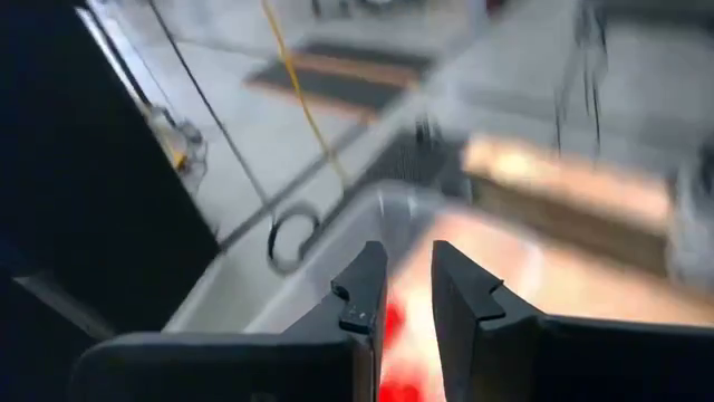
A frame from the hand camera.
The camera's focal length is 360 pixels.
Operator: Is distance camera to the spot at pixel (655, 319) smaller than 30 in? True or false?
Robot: true
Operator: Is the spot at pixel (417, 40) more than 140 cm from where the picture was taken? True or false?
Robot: true
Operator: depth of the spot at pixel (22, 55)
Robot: 88.2 cm
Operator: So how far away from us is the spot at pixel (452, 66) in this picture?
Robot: 255.6 cm
